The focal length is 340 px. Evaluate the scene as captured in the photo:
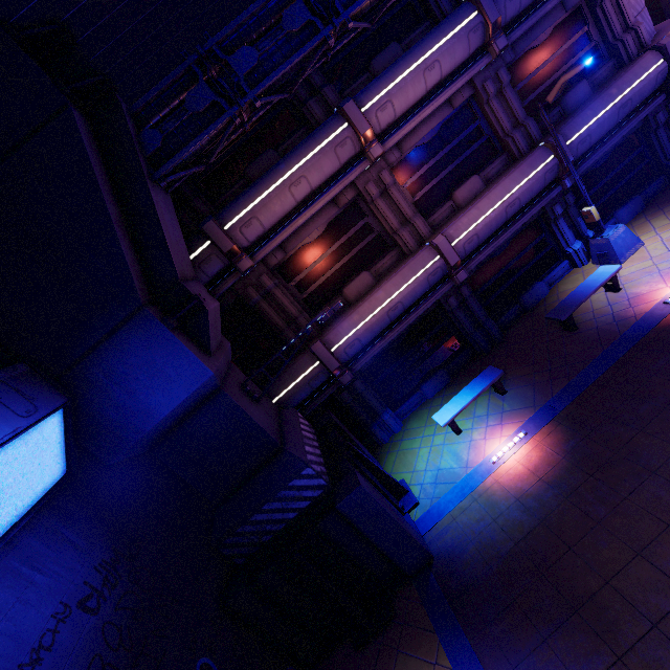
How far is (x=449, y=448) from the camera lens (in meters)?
10.0

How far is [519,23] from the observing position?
10148 mm

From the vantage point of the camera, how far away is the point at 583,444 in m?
7.51

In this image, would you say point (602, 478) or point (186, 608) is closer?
point (186, 608)

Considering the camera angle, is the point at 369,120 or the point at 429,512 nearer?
the point at 429,512

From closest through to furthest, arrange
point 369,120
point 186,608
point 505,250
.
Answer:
point 186,608 < point 369,120 < point 505,250

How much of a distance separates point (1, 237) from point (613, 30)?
18096mm

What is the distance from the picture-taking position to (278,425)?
8477mm

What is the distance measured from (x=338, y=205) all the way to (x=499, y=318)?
7.34 m

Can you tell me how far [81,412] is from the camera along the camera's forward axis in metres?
6.26

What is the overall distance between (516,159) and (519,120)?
1.19 meters

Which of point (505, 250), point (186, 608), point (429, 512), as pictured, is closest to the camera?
point (186, 608)

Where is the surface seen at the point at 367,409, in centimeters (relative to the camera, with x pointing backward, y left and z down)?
(-1217, -120, 272)

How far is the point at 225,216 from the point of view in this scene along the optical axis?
9.30 meters

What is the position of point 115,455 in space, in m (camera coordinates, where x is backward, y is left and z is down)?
(-6.52, 4.27, 2.35)

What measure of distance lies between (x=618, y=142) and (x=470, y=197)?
636 centimetres

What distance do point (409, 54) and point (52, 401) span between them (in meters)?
12.0

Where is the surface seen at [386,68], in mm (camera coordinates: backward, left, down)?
(-9562, -1479, -7605)

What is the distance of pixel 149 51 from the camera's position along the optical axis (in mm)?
7680

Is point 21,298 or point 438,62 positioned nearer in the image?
point 21,298

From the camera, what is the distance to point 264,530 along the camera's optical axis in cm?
742

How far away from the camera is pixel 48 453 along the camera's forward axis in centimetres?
569

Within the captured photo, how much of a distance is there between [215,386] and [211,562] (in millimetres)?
4215
